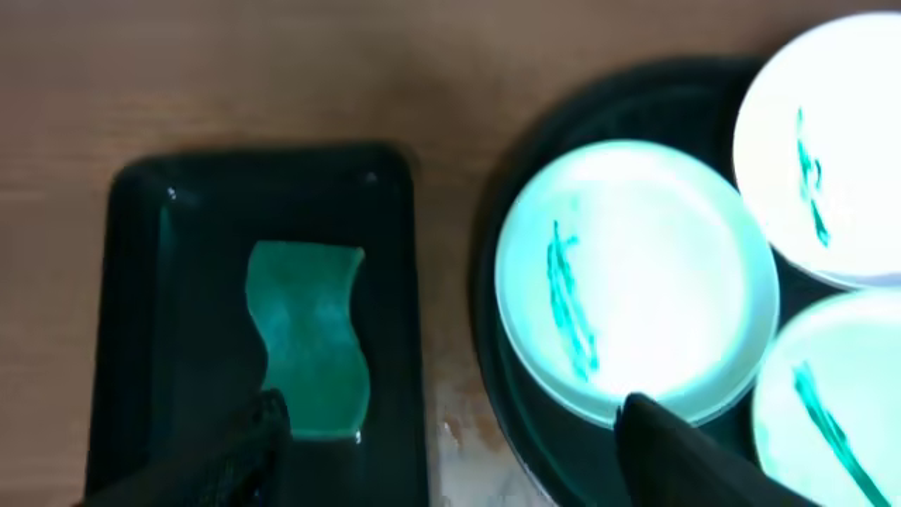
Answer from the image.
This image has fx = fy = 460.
Keeping the gripper fixed, does the smaller tray near [141, 282] need to slide rightward to come in line with it? Answer: Yes
Keeping the green sponge where it is, which way must the smaller tray near [141, 282] be moved to reach it, right or left? Answer: Right
Would the gripper fingertips undershoot the smaller tray near [141, 282] given a forward move of 41 centimetres? Answer: No
